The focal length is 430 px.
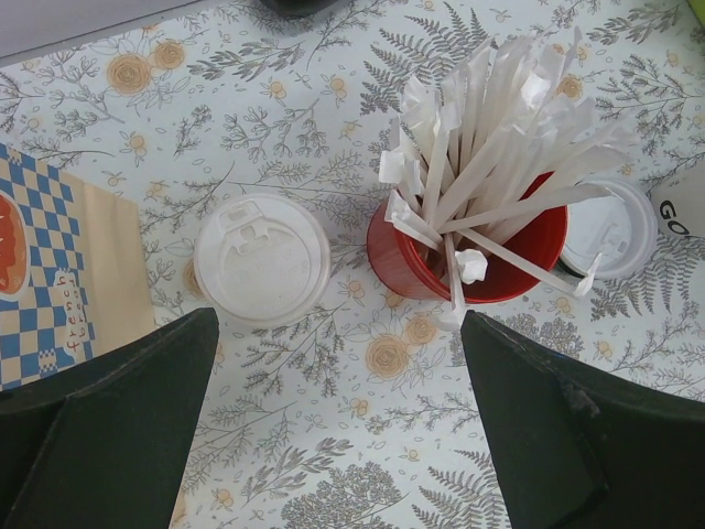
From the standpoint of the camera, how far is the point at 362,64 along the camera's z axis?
417 mm

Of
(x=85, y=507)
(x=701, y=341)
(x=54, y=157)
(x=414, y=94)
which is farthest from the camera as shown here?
(x=701, y=341)

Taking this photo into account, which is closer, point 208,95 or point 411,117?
point 411,117

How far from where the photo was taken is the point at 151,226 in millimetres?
393

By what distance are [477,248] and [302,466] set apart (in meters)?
0.25

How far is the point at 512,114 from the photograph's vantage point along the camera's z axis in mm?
197

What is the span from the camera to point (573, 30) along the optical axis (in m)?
0.43

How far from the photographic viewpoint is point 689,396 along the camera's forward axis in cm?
42.0

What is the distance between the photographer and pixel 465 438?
1.319ft

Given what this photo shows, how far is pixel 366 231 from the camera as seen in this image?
40.7cm

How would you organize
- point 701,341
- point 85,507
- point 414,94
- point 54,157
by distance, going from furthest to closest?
1. point 701,341
2. point 54,157
3. point 414,94
4. point 85,507

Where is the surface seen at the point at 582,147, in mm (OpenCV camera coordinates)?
(112, -57, 202)

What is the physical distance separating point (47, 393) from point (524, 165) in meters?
0.21

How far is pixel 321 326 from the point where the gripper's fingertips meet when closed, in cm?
25.3

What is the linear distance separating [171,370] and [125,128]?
1.186 feet

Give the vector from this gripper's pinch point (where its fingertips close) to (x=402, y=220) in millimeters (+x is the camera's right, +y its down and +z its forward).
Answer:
(30, -41, 59)

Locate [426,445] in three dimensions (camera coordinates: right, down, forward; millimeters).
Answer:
(77, 164, 399)

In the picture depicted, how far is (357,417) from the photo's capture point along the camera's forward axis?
396 mm

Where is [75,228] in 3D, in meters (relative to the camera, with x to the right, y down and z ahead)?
(-0.179, -0.027, 0.286)

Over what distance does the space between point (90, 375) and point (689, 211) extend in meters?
0.47

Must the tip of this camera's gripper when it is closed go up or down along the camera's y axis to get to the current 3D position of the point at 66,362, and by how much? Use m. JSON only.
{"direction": "down", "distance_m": 0.036}

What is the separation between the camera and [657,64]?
43.9cm

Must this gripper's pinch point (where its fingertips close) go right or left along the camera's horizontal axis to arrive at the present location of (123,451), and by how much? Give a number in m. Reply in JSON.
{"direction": "left", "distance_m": 0.043}

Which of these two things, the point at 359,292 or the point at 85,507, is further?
the point at 359,292

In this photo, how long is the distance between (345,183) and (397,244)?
13.4cm

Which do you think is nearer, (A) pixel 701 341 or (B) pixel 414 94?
(B) pixel 414 94

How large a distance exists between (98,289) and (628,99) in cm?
51.6
